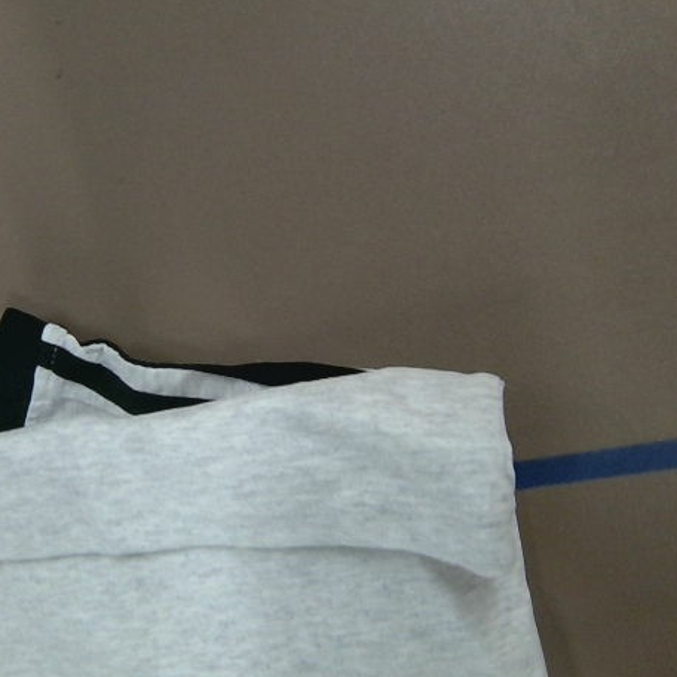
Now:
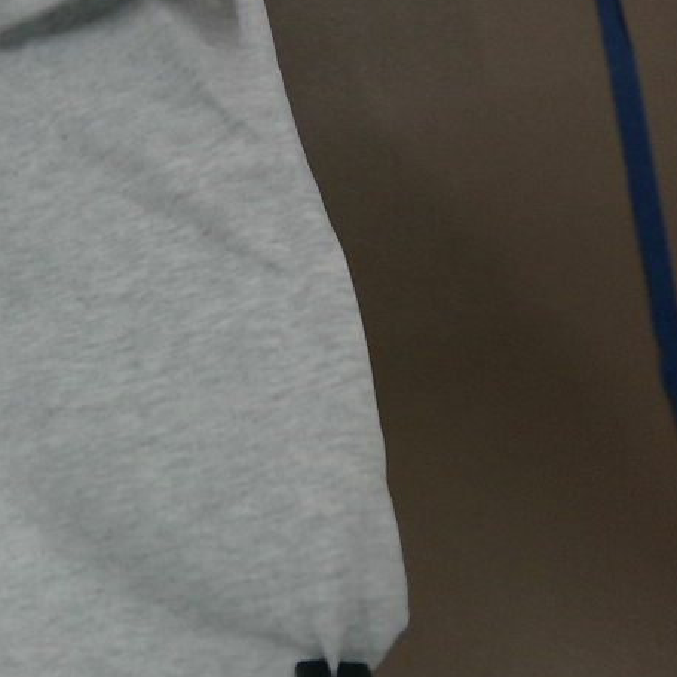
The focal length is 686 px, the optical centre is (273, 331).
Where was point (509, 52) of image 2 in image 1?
out of view
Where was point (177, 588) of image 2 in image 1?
out of view
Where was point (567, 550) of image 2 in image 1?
out of view
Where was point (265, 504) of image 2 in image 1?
out of view
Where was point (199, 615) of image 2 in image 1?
out of view
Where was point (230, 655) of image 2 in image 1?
out of view
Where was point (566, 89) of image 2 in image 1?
out of view
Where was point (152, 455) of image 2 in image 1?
out of view
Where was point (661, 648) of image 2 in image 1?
out of view
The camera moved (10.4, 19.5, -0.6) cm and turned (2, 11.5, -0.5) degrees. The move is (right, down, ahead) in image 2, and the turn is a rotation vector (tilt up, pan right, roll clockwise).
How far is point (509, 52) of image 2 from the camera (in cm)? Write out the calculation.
Match in image 1: out of view, so can't triangulate
Estimated depth ≈ 24.1 cm
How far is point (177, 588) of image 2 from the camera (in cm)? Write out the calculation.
Match in image 1: out of view, so can't triangulate
Estimated depth ≈ 20.2 cm
